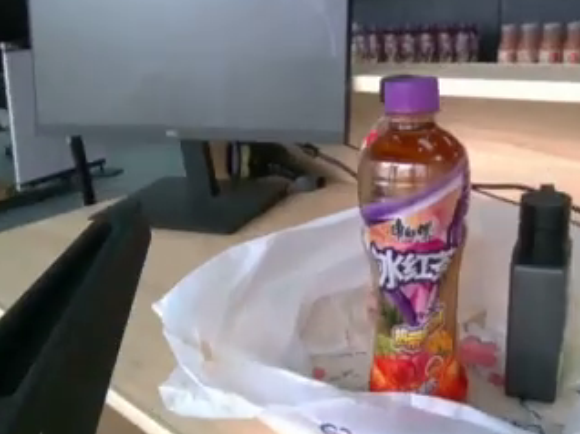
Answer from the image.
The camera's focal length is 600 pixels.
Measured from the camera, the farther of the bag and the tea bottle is the bag.
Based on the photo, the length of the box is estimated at 14.8 cm.
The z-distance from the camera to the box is 38.4 cm.
